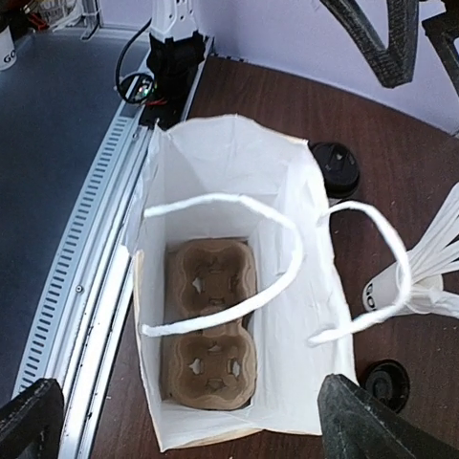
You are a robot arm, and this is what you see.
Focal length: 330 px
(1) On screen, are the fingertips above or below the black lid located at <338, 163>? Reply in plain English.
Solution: In the image, the fingertips are below the black lid located at <338, 163>.
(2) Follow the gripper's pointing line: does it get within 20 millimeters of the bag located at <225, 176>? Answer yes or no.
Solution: no
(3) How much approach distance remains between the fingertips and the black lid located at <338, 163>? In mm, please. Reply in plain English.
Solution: The approach-axis offset between the TCP and the black lid located at <338, 163> is 335 millimeters.
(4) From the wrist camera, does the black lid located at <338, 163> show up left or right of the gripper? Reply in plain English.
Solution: Aligning the TCP with the black lid located at <338, 163> requires a shift to the right.
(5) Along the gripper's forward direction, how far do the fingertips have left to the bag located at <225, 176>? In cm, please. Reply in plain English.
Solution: To be level with the bag located at <225, 176>, the gripper must still advance 20.6 centimeters.
